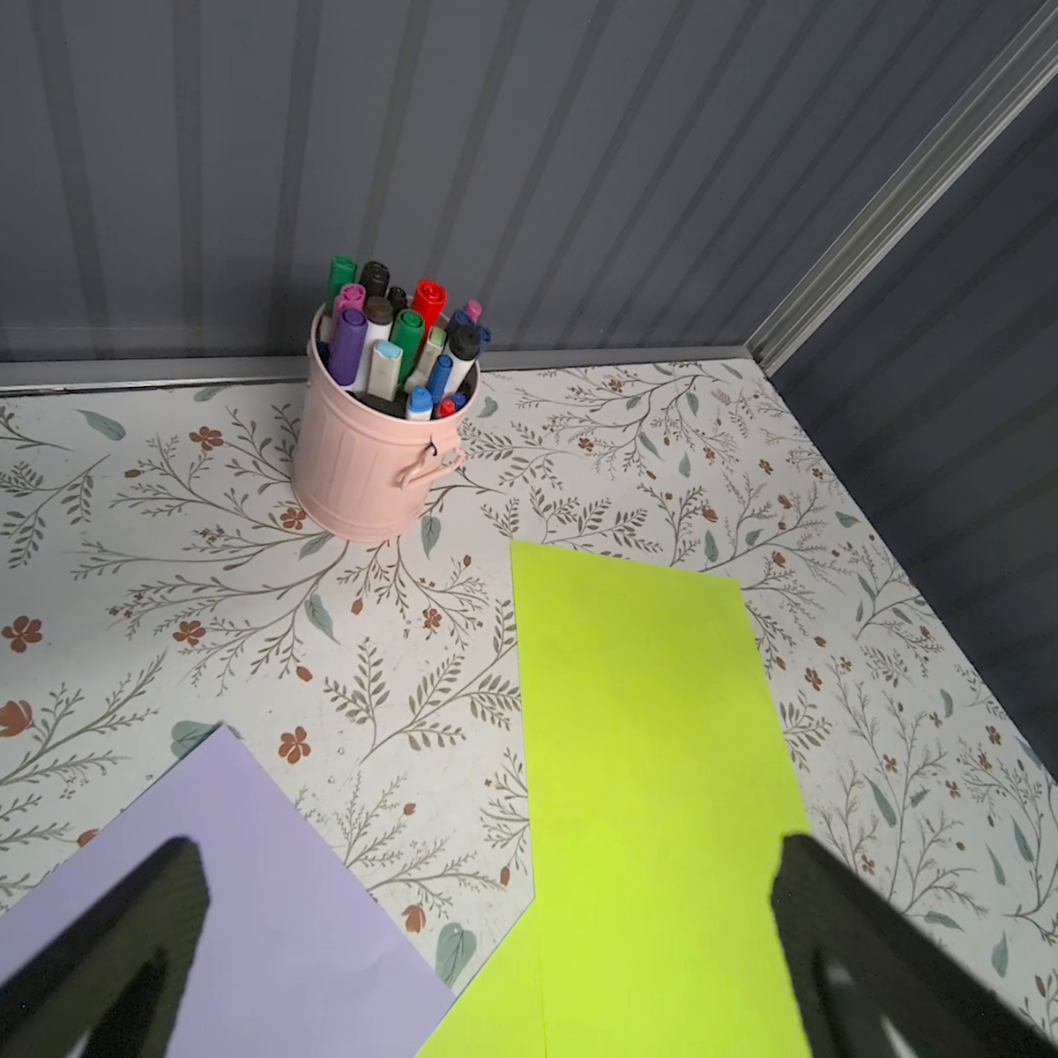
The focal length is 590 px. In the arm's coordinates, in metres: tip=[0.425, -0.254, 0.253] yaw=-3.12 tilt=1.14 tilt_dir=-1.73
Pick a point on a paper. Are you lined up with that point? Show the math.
Paper: at (665, 802)
Where the gripper would land, going straight down: (300, 952)
Gap right in the image ~ 0.213 m
Gap up in the image ~ 0.077 m
Image right, in the arm's axes = (cos(yaw), sin(yaw)) = (cos(-3.12), sin(-3.12)) = (-1.000, -0.022)
Image up, in the arm's axes = (-sin(yaw), cos(yaw)) = (0.022, -1.000)
Move = gap right * image right + gap up * image up = 0.213 * (-1.000, -0.022) + 0.077 * (0.022, -1.000) = (-0.211, -0.082) m
New position = tip + move = (0.425, -0.254) + (-0.211, -0.082) = (0.214, -0.336) m
Distance to move = sqrt((-0.211)**2 + (-0.082)**2) = 0.226 m
Lined up (within 0.02 m)? 0.226 >= 0.02, so no
